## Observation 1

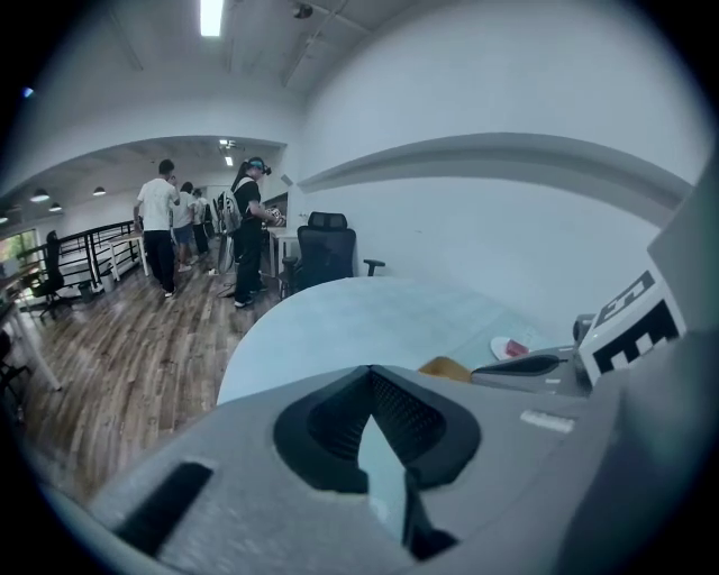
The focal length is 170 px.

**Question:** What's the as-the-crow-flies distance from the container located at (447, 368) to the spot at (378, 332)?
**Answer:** 18.9 centimetres

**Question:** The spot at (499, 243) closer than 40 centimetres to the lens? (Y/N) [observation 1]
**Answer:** N

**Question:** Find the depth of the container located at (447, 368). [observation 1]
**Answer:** 29.5 centimetres

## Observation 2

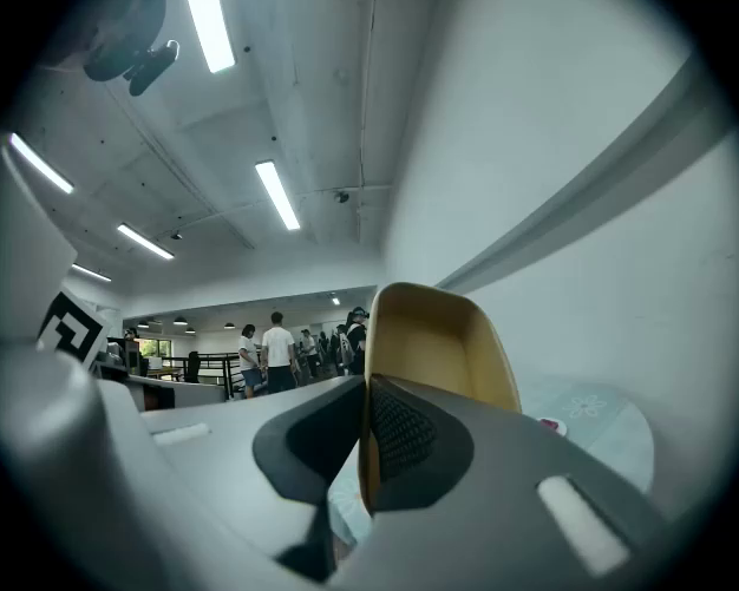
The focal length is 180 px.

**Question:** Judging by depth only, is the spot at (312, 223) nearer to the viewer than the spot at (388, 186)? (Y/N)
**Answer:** N

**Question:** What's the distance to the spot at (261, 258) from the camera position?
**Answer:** 361.8 centimetres

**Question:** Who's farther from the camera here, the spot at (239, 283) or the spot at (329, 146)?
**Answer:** the spot at (239, 283)

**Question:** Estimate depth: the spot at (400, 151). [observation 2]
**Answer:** 176.2 centimetres

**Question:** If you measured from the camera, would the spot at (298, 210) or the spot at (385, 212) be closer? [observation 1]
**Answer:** the spot at (385, 212)

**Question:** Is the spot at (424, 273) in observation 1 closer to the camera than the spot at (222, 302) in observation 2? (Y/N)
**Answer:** Y

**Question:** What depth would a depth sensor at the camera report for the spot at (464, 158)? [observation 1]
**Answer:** 71.7 centimetres

